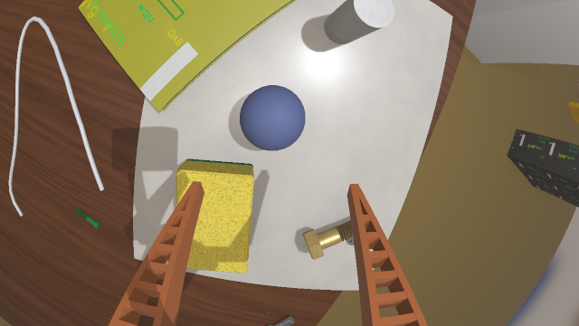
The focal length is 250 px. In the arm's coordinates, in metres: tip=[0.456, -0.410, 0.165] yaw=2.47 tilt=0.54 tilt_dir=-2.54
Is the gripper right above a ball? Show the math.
Ball: pixel (272, 118)
Spot straight below the gripper: (262, 147)
Error right in the picture: about 0.005 m
Error up in the picture: about 0.034 m
Picture right, in the arm's axes = (cos(yaw), sin(yaw)) = (cos(2.47), sin(2.47)) = (-0.783, 0.622)
Picture up, in the arm's axes = (-sin(yaw), cos(yaw)) = (-0.622, -0.783)
Move = error right * picture right + error up * picture up = 0.005 * (-0.783, 0.622) + 0.034 * (-0.622, -0.783) = (-0.025, -0.024) m
New position = tip + move = (0.456, -0.410) + (-0.025, -0.024) = (0.431, -0.434) m
Distance to move = sqrt((-0.025)^2 + (-0.024)^2) = 0.035 m
Lined up (within 0.02 m)? 0.035 >= 0.02, so no
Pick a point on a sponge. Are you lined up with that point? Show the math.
Sponge: pixel (220, 214)
Spot straight below the gripper: (262, 147)
Error right in the picture: about -0.042 m
Error up in the picture: about -0.051 m
Picture right, in the arm's axes = (cos(yaw), sin(yaw)) = (cos(2.47), sin(2.47)) = (-0.783, 0.622)
Picture up, in the arm's axes = (-sin(yaw), cos(yaw)) = (-0.622, -0.783)
Move = error right * picture right + error up * picture up = -0.042 * (-0.783, 0.622) + (-0.051) * (-0.622, -0.783) = (0.065, 0.014) m
New position = tip + move = (0.456, -0.410) + (0.065, 0.014) = (0.521, -0.396) m
Distance to move = sqrt(0.065^2 + 0.014^2) = 0.066 m
Lined up (within 0.02 m)? 0.066 >= 0.02, so no
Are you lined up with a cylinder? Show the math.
Cylinder: pixel (357, 19)
Spot straight below the gripper: (262, 147)
Error right in the picture: about 0.066 m
Error up in the picture: about 0.111 m
Picture right, in the arm's axes = (cos(yaw), sin(yaw)) = (cos(2.47), sin(2.47)) = (-0.783, 0.622)
Picture up, in the arm's axes = (-sin(yaw), cos(yaw)) = (-0.622, -0.783)
Move = error right * picture right + error up * picture up = 0.066 * (-0.783, 0.622) + 0.111 * (-0.622, -0.783) = (-0.121, -0.046) m
New position = tip + move = (0.456, -0.410) + (-0.121, -0.046) = (0.335, -0.456) m
Distance to move = sqrt((-0.121)^2 + (-0.046)^2) = 0.129 m
Lined up (within 0.02 m)? 0.129 >= 0.02, so no
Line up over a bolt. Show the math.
Bolt: pixel (327, 238)
Spot straight below the gripper: (262, 147)
Error right in the picture: about 0.065 m
Error up in the picture: about -0.096 m
Picture right, in the arm's axes = (cos(yaw), sin(yaw)) = (cos(2.47), sin(2.47)) = (-0.783, 0.622)
Picture up, in the arm's axes = (-sin(yaw), cos(yaw)) = (-0.622, -0.783)
Move = error right * picture right + error up * picture up = 0.065 * (-0.783, 0.622) + (-0.096) * (-0.622, -0.783) = (0.009, 0.116) m
New position = tip + move = (0.456, -0.410) + (0.009, 0.116) = (0.465, -0.294) m
Distance to move = sqrt(0.009^2 + 0.116^2) = 0.116 m
Lined up already (within 0.02 m)? 0.116 >= 0.02, so no
